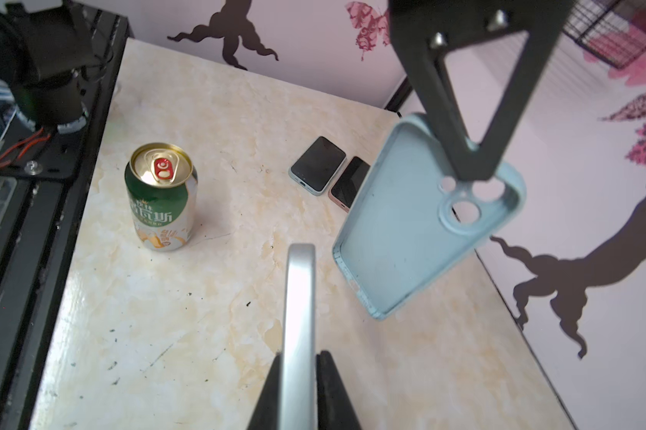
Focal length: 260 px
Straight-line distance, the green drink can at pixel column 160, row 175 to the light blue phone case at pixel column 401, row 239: 221 millimeters.
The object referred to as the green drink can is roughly 116 millimeters long.
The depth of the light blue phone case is 184 millimeters.
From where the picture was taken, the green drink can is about 245 millimeters away.
